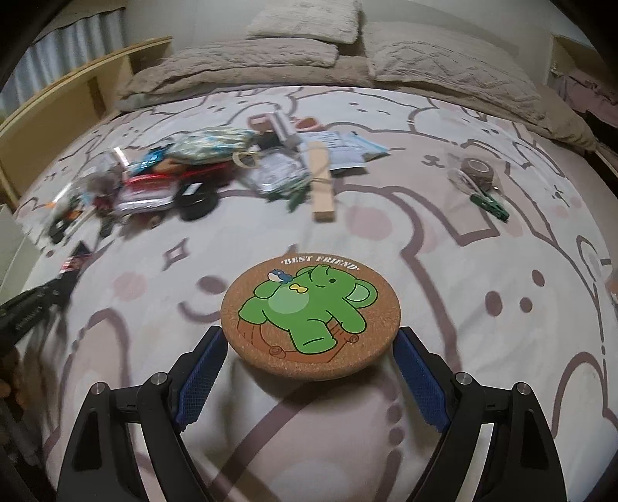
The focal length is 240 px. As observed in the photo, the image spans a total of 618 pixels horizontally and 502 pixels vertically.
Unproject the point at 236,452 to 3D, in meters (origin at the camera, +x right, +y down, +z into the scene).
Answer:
(-0.040, 0.101, 0.095)

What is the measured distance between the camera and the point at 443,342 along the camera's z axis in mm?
130

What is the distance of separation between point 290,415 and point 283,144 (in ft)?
0.90

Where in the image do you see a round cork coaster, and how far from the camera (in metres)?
[311,315], 0.114 metres

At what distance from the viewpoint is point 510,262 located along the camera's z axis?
0.17 metres

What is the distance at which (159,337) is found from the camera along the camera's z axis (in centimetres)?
13.6

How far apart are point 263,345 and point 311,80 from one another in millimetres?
708

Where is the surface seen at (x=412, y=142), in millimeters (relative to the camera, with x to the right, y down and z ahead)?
(150, -185, 299)

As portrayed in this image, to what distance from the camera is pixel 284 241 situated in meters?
0.19

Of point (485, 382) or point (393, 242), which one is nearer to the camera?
point (485, 382)

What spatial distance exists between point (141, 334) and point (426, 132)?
1.509 feet

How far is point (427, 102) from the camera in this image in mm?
440

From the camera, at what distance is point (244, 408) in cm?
11.2

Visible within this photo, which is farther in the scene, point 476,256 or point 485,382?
point 476,256

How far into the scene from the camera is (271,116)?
274 millimetres

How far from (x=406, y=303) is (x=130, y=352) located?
19.8 centimetres

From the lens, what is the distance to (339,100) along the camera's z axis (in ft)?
1.36

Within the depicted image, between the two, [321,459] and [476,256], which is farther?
[476,256]
